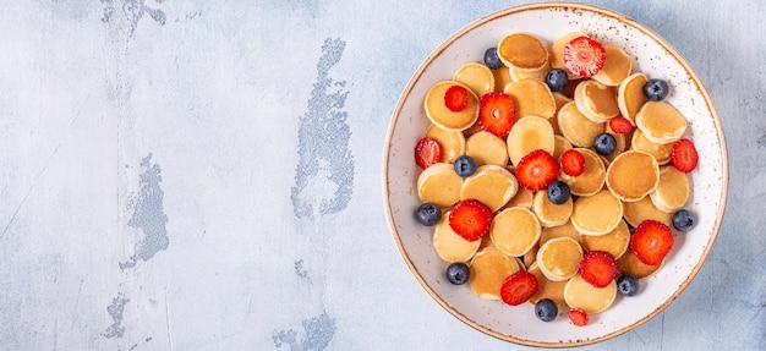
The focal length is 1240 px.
the halved strawberry at (651, 241) breadth = 2.7 cm
the mini pancake at (490, 186) width = 3.6 cm
straight-line distance the halved strawberry at (651, 241) to the mini pancake at (490, 186) = 10.7 cm
